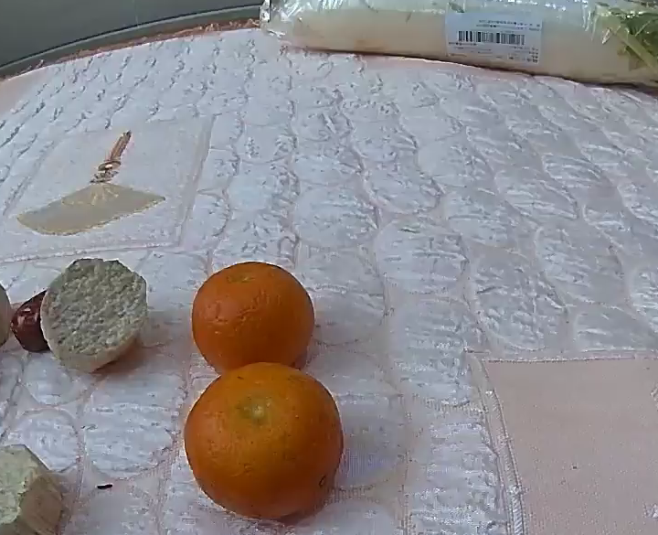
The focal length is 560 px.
Operator: Is the spot at pixel (219, 296) set back farther from the camera than the wrapped white radish at (497, 28)? Reply YES or NO.
Robot: NO
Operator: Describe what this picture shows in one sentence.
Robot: Two orange fruits sit on a pale quilted cloth near some rough, pale cut pieces and a small dark red item, with a long white vegetable in plastic wrap at the back.
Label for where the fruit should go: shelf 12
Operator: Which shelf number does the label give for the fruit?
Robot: The label gives shelf 12 for the fruit.
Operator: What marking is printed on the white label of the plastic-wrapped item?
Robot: The label has a black barcode printed on it.
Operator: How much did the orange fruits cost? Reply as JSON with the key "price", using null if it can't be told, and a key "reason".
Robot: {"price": null, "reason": "The photo does not show what the orange fruits cost."}
Operator: Depth-wise, how much farther is the spot at pixel (108, 378) than the spot at pixel (607, 533)? [centimetres] Tell me briefly.
Robot: Roughly 5.0 cm farther from the camera.
